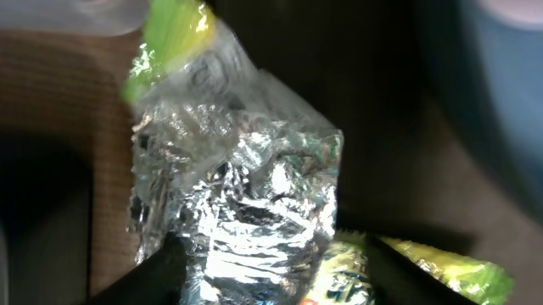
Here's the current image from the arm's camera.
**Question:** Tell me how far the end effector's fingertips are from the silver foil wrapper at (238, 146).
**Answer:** 4.2 cm

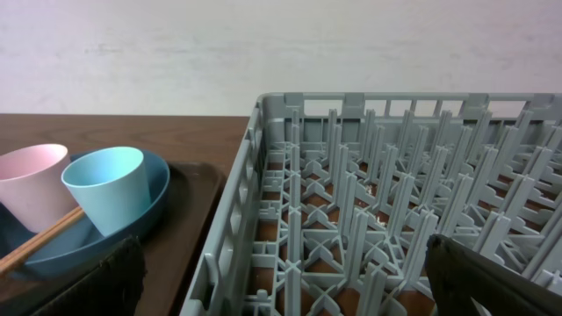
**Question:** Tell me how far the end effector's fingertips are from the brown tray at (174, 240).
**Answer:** 26.6 cm

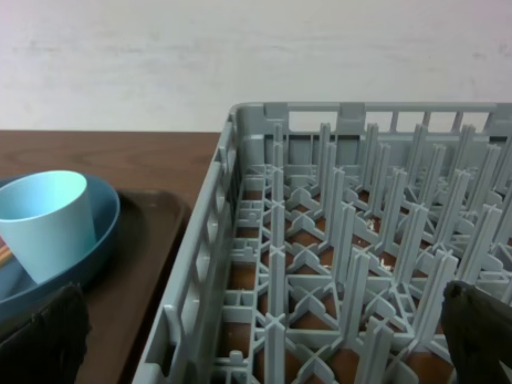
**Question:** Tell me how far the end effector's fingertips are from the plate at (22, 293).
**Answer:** 23.2 cm

